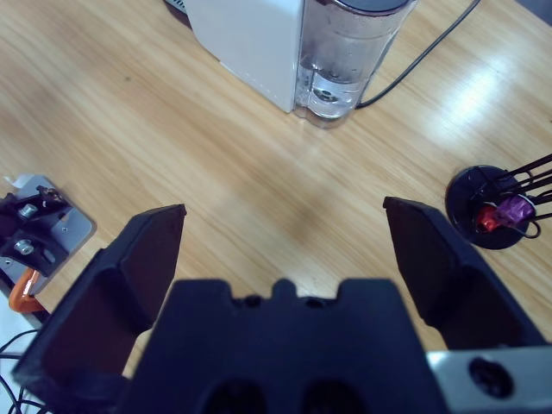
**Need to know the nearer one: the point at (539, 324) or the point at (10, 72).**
point at (539, 324)

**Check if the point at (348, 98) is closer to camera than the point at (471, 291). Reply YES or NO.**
NO

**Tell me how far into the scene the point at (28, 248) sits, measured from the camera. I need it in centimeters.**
27.1

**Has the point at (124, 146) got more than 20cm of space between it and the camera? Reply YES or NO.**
YES

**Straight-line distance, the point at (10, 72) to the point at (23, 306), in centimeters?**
33.9

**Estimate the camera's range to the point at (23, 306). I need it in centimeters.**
28.5

